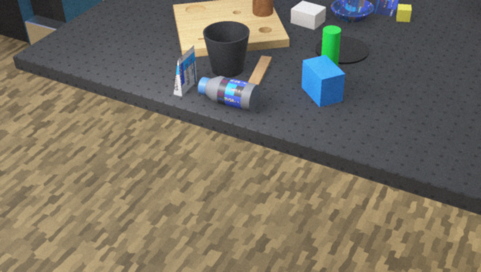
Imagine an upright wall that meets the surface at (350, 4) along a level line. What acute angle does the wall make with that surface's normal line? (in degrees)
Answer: 49
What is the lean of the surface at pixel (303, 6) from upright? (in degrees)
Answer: 90
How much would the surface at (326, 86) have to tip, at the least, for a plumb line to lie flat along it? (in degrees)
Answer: 0
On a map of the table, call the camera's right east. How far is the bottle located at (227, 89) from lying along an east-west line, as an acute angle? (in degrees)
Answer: 25
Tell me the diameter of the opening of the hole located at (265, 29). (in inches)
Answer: 1.0
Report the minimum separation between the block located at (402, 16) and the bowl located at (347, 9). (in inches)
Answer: 1.9
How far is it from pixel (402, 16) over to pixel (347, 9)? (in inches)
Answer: 4.6
